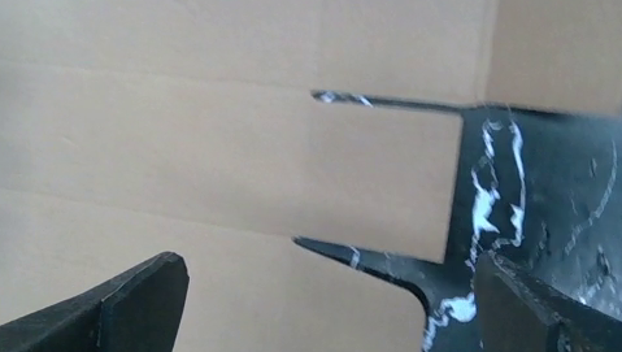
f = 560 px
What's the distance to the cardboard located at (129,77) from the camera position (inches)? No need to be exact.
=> Depth: 10 in.
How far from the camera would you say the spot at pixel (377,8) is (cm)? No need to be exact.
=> Depth: 21 cm.
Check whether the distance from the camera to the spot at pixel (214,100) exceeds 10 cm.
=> yes
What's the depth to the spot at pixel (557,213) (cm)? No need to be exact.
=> Looks like 19 cm.
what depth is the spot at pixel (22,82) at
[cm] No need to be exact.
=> About 26 cm from the camera.
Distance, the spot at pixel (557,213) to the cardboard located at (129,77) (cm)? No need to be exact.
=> It comes to 18 cm.
